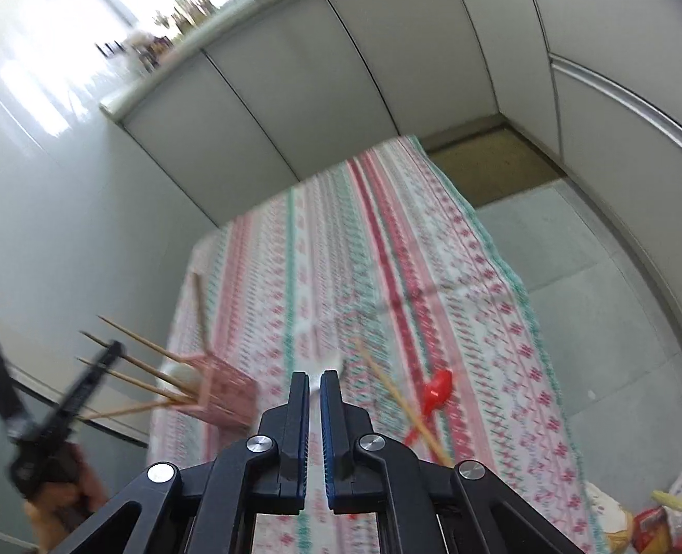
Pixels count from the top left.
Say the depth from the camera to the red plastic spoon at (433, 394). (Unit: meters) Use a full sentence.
The red plastic spoon at (433, 394) is at a depth of 0.32 meters.

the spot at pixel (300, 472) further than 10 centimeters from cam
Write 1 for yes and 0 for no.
0

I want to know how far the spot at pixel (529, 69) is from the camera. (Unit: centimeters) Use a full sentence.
From where the picture was taken, the spot at pixel (529, 69) is about 63 centimeters away.

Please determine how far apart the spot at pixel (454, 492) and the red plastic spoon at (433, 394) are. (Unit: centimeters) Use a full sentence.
The estimated distance from the red plastic spoon at (433, 394) to the spot at pixel (454, 492) is 28 centimeters.

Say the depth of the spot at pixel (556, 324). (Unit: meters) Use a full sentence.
The estimated depth of the spot at pixel (556, 324) from the camera is 0.58 meters.

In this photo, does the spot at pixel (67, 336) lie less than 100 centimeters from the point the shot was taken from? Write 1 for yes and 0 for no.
1

